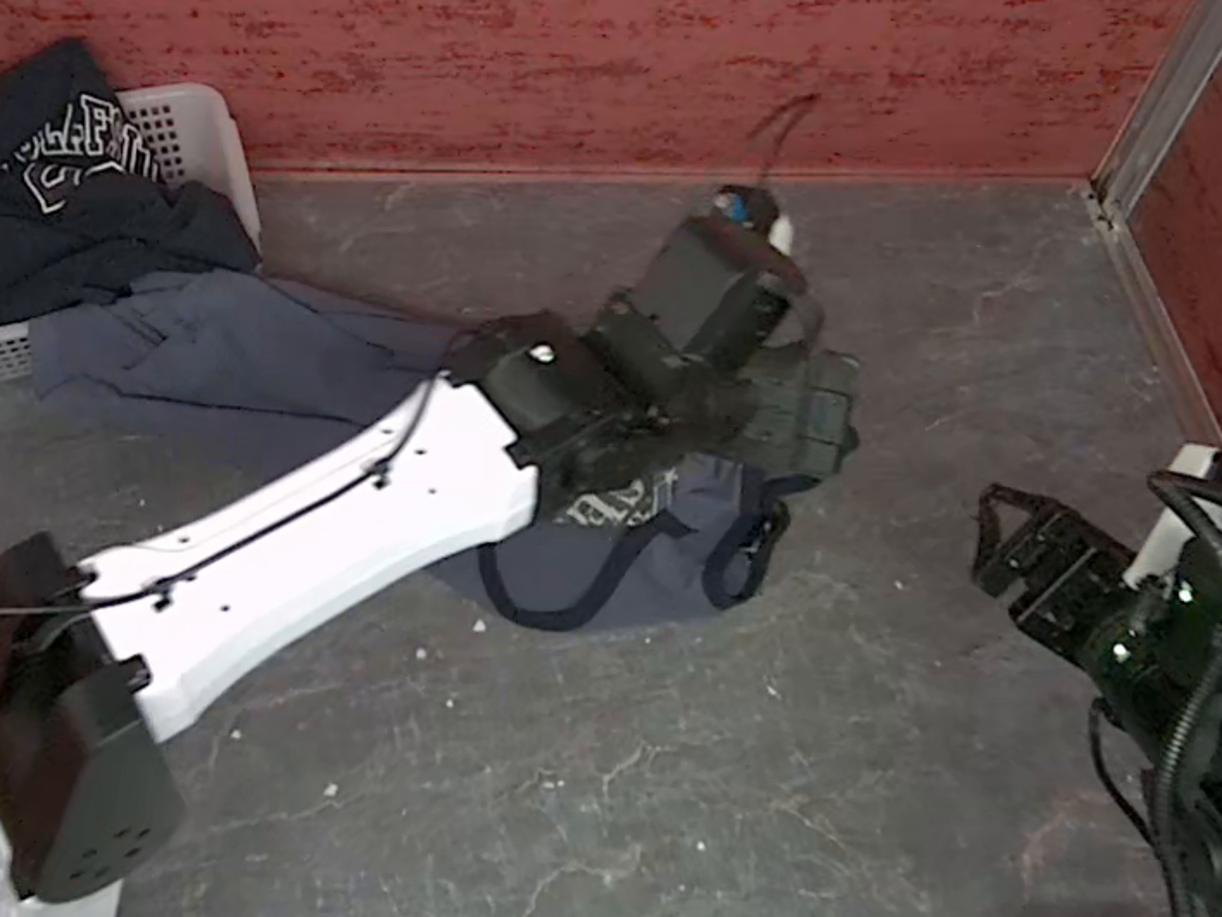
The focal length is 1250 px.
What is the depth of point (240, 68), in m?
1.168
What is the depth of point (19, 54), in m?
1.144
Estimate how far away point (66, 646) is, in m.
0.513
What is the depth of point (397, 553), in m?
0.516
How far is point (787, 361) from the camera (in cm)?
66.6
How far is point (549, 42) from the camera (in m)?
1.133
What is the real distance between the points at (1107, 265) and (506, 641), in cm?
72.1
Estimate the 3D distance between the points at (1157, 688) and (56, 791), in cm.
51.2
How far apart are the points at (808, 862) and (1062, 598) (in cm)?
28.3
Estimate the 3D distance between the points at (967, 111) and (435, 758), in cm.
79.1
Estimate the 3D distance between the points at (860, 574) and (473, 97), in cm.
55.3
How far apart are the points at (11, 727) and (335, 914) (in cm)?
41.0
